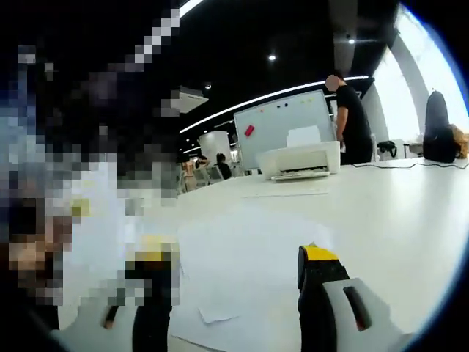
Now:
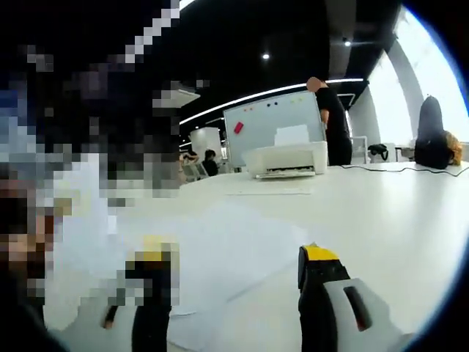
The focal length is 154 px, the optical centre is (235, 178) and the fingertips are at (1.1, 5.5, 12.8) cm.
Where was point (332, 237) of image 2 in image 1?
[345, 236]
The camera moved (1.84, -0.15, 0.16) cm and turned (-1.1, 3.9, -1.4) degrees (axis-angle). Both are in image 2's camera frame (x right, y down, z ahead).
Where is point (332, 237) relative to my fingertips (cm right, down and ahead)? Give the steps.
In image 1: (345, 236)
Lens distortion: too large to triangulate
Estimated depth ≈ 16.7 cm
Right of the camera ≈ 13.1 cm
Down from the camera ≈ 8.0 cm
From the fingertips = (right, down, depth) − fingertips = (13.1, 8.0, 16.7) − (1.1, 5.5, 12.8) = (12.0, 2.5, 3.9) cm
Would the fingertips close on that exact spot? no
